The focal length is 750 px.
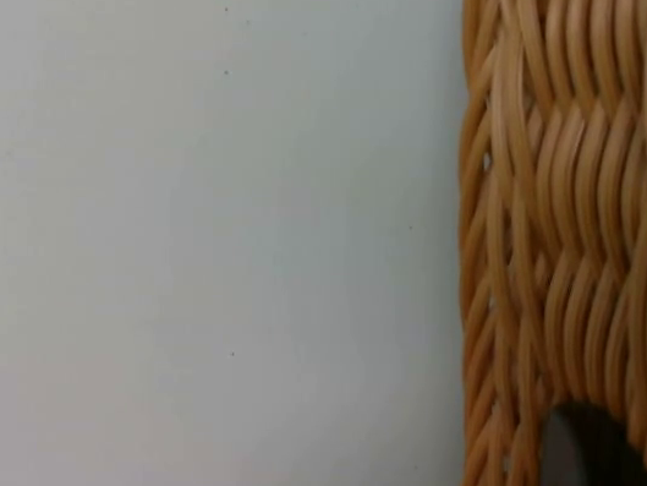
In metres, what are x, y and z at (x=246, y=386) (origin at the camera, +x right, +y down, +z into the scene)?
(-0.022, 0.040, 0.214)

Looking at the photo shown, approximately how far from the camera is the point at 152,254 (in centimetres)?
19.6

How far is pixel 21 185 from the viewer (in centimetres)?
17.9

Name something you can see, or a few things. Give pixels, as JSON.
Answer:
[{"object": "basket wall", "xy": [596, 178]}]

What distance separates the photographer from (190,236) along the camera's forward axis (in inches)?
7.89

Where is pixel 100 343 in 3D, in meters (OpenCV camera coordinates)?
(-0.056, 0.025, 0.193)

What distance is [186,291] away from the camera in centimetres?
20.1

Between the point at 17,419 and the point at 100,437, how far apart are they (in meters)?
0.021

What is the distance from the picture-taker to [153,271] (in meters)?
0.196

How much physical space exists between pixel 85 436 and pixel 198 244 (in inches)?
2.21

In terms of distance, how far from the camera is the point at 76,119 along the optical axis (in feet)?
0.599

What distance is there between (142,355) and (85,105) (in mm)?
65

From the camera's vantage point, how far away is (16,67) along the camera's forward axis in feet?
0.576

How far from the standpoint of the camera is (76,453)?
194mm
